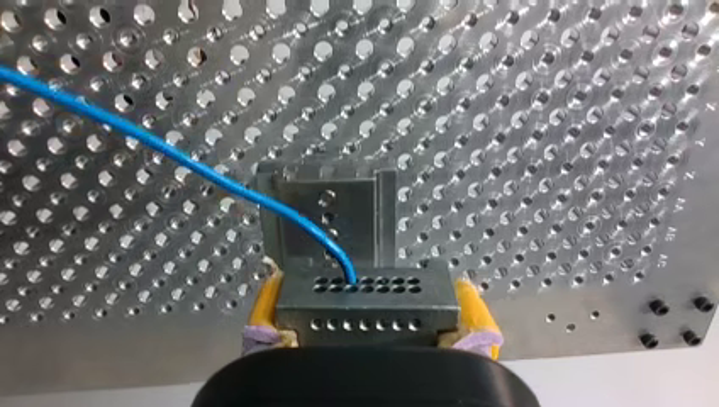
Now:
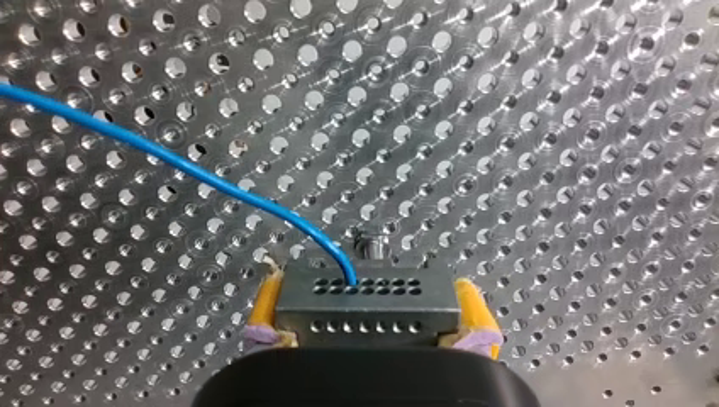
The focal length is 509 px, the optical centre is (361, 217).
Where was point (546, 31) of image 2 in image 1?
out of view
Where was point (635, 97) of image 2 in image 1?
[589, 22]
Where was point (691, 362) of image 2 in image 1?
[626, 288]
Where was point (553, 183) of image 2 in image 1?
[508, 108]
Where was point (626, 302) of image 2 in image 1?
[571, 229]
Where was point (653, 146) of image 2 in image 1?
[604, 74]
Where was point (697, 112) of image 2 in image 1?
[647, 41]
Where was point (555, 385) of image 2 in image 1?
[502, 309]
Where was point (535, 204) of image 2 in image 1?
[490, 128]
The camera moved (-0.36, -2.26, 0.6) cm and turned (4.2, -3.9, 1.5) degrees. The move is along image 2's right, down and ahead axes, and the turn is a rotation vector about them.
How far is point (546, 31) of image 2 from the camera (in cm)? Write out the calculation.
In image 1: out of view, so can't triangulate
Depth by eye ≈ 22.4 cm
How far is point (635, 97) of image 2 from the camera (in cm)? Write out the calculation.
In image 1: (589, 22)
Lens distortion: small
Corrected for the turn = (589, 22) rotated by (-4.2, 3.9, -1.5) degrees = (621, 52)
Shift in y = 52 − 97 = -45 px
Pixels from centre = 52 − 217 = -165 px
Depth = (focal length × move down − pixels from centre × move ahead) / shift = (509 × (-2.26) − (-165) × 0.6) / (-45) = (-1150.34 − (-99)) / (-45) = -1051.34 / (-45) = 23.4 cm
